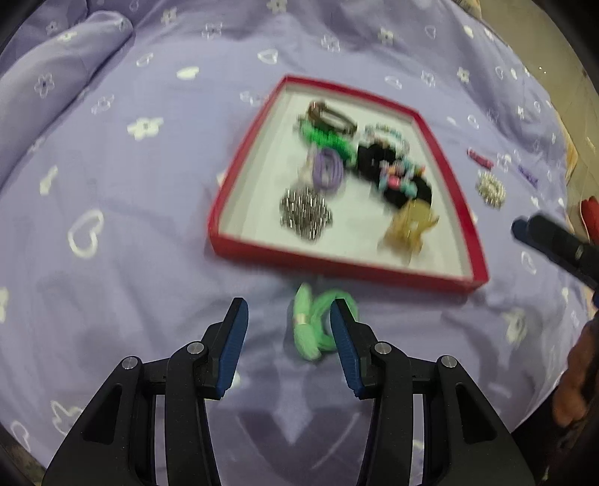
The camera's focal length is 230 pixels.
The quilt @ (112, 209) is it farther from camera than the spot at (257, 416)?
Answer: yes
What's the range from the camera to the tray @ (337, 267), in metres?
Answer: 0.136 metres
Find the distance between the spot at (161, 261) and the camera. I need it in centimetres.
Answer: 13.3 centimetres
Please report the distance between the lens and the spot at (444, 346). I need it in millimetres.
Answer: 127 millimetres
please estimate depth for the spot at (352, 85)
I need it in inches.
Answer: 12.3 inches
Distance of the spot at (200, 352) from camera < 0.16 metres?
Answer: yes
